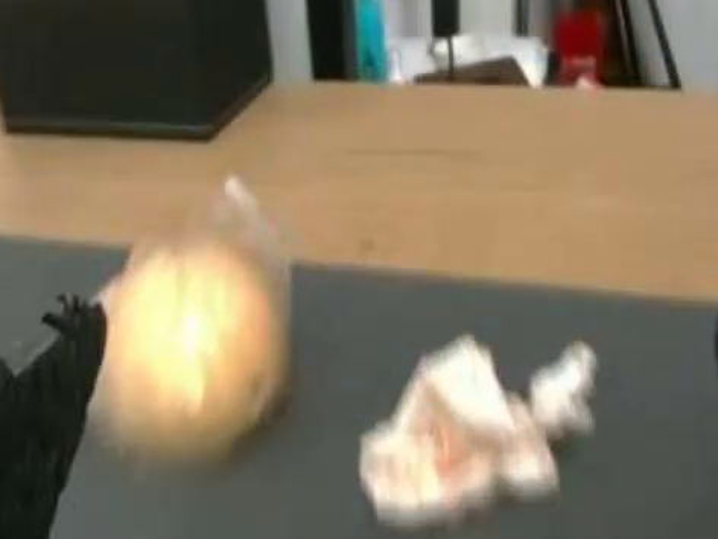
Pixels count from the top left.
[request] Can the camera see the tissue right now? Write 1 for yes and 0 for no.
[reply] 1
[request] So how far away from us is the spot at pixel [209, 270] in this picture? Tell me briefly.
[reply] Roughly 0.297 meters.
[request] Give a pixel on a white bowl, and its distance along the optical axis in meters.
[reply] No white bowl in view, so I can't say.
